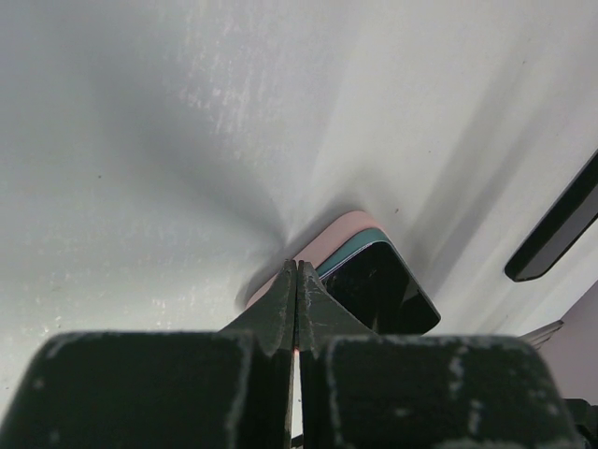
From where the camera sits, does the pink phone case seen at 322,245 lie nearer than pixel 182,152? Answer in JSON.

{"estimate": false}

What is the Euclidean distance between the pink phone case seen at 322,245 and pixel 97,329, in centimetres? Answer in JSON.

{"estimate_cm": 9.3}

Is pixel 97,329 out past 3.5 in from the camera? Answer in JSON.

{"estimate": true}

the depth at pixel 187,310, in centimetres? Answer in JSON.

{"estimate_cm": 14.8}

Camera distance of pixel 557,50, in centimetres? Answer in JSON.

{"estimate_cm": 16.8}

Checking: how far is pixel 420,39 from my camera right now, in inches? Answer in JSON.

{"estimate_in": 4.9}

